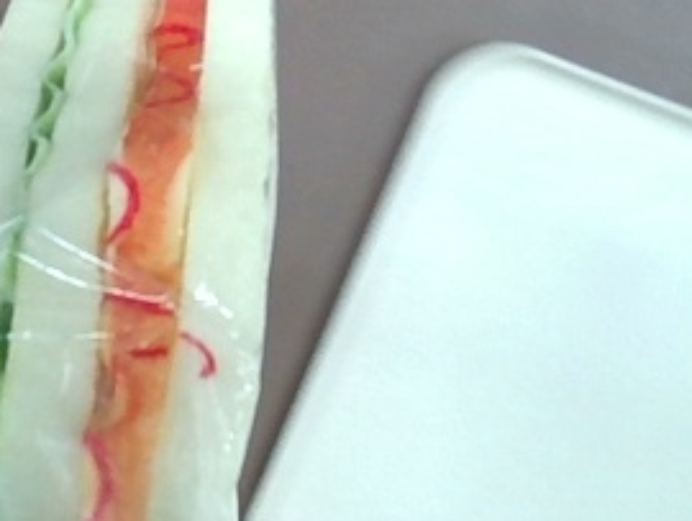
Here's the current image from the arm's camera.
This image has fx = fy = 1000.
<question>How far does the camera sit from the tray at x=675, y=417?</question>
<answer>Roughly 18.0 inches from the viewpoint.</answer>
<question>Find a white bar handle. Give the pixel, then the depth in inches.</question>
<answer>This image doesn't seem to have a white bar handle in it.</answer>
<question>Point to the sandwich.</question>
<answer>x=103, y=314</answer>
